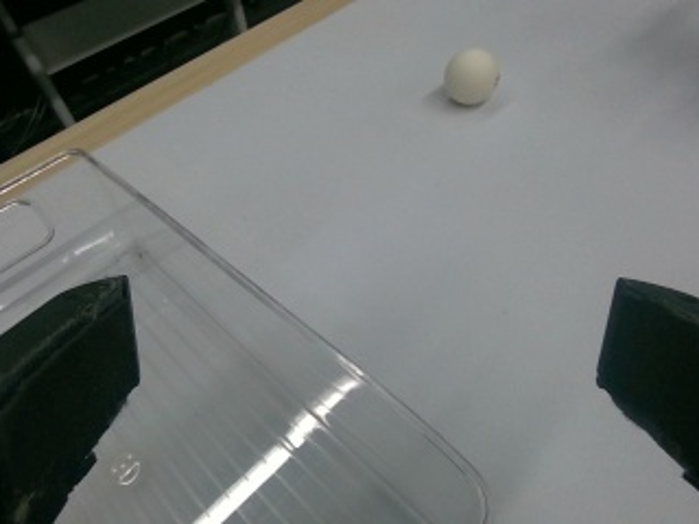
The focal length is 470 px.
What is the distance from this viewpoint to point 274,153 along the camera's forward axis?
35.9 centimetres

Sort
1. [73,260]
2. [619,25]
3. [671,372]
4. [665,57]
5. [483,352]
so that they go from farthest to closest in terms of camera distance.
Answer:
[619,25] → [665,57] → [73,260] → [483,352] → [671,372]

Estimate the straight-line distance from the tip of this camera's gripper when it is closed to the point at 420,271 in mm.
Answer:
163

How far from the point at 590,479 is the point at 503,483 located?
0.035 meters

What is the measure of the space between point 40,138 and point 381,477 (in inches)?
73.29

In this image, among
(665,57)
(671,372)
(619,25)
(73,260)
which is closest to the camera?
(671,372)

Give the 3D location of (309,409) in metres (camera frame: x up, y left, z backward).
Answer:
(-0.070, 0.019, -0.224)

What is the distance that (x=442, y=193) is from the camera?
12.32 inches

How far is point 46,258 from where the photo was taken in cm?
30.4

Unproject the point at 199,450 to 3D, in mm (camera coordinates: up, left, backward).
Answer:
(-87, 69, -214)

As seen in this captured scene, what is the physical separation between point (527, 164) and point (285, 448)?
239mm

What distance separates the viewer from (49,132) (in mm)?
1622

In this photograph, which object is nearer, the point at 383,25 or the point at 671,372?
the point at 671,372

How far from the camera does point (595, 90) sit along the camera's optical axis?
37.4 centimetres

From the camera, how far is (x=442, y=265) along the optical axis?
10.79 inches

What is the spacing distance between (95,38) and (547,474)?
1.816 metres

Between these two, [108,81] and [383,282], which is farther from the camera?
[108,81]

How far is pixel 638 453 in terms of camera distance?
201 mm

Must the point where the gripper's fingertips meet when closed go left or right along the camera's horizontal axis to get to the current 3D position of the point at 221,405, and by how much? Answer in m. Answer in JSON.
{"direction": "left", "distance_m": 0.067}

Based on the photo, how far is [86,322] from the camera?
70mm

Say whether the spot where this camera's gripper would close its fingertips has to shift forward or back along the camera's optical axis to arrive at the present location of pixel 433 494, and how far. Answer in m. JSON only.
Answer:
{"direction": "forward", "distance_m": 0.084}

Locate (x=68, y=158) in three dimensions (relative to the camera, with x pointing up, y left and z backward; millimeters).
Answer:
(55, 148, -240)

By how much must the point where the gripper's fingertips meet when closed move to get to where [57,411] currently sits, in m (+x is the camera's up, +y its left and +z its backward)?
(-0.014, 0.044, 0.051)

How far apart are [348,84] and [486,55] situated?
120 mm

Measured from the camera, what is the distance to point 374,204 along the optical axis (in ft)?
1.026

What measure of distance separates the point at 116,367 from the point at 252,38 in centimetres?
53.3

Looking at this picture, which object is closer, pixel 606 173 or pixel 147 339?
pixel 147 339
